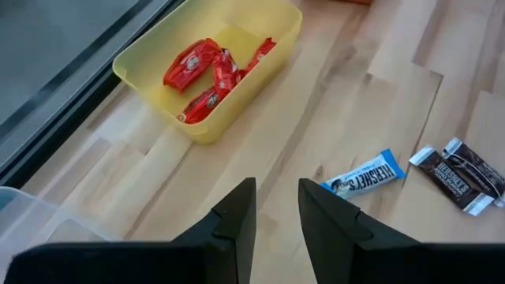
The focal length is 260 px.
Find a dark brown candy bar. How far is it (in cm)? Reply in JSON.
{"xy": [472, 200], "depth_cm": 25.4}
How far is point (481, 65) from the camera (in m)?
0.328
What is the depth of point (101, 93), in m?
0.316
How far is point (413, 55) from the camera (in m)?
0.337
